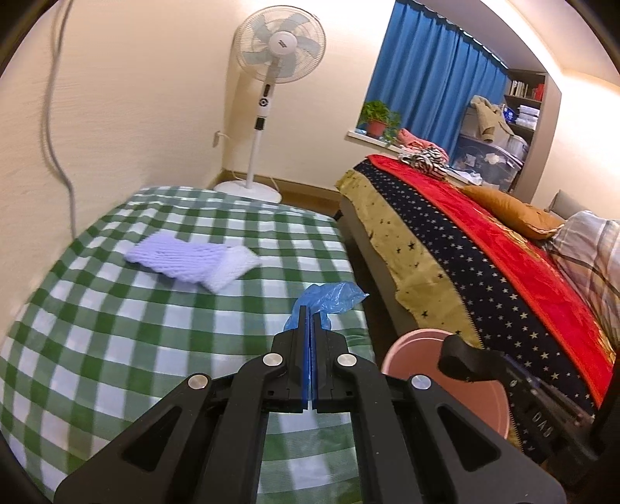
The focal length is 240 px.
whether the spot at [382, 72] is farther from the viewer than the spot at [173, 290] yes
Quick one: the spot at [300, 451] nearer the lens than the spot at [360, 386]? no
How far is the spot at [250, 78] from where the picture was taken? 44 inches
Say the depth of the spot at [345, 271]. 15 inches
